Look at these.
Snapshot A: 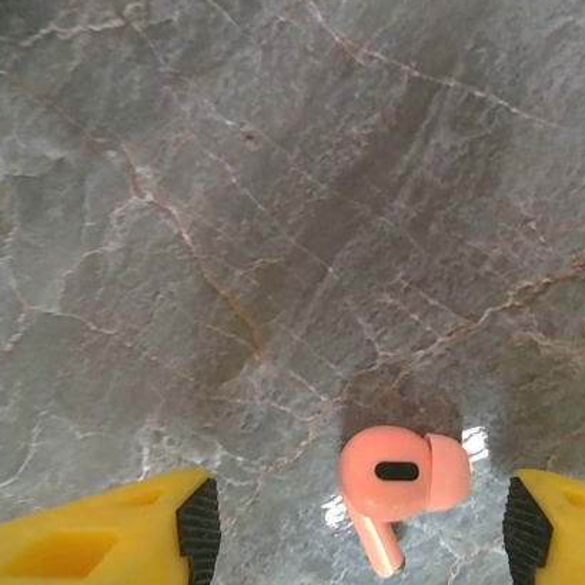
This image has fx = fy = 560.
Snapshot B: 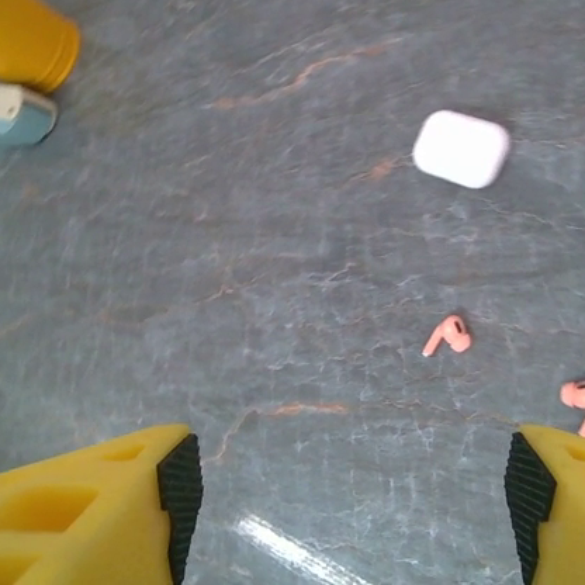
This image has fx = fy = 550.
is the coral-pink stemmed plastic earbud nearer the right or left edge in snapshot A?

Right

